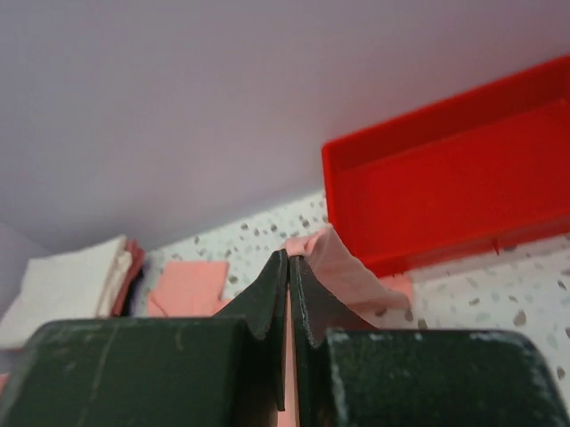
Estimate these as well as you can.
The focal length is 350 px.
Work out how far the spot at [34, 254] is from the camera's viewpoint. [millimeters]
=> 867 mm
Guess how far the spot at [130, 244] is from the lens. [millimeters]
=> 768 mm
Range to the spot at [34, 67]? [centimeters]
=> 55.0 cm
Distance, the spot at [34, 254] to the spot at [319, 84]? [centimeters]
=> 81.1 cm
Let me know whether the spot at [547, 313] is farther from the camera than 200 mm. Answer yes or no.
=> yes
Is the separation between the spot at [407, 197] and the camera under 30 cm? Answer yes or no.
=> no
